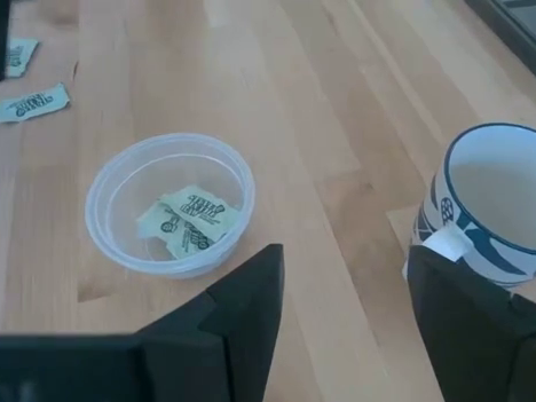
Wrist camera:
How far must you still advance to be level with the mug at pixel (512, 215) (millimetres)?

Around 125 millimetres to go.

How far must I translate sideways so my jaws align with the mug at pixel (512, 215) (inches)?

Around 4.7 inches right.

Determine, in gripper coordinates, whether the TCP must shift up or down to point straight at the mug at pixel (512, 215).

You'd move down.

